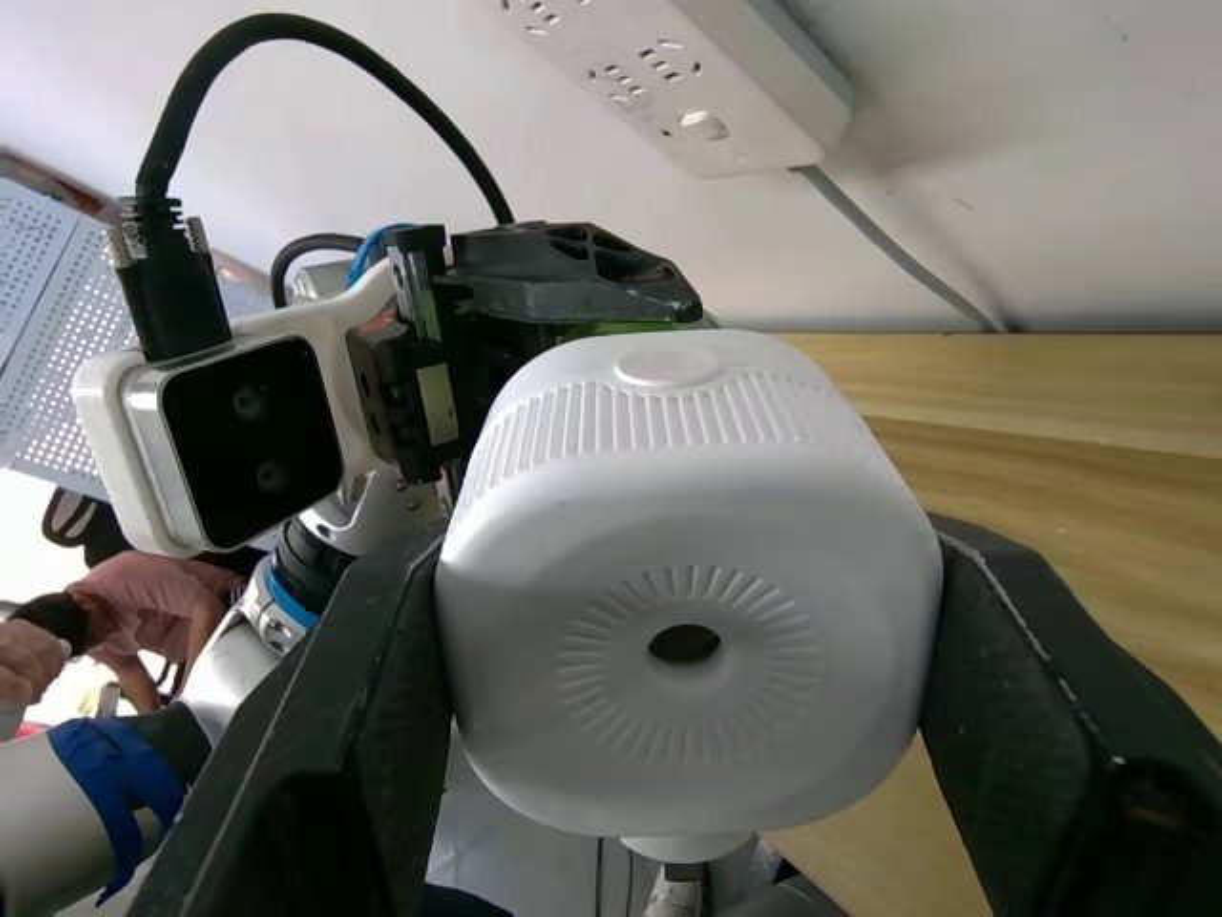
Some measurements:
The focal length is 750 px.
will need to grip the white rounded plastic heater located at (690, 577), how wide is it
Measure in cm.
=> Around 5.5 centimetres
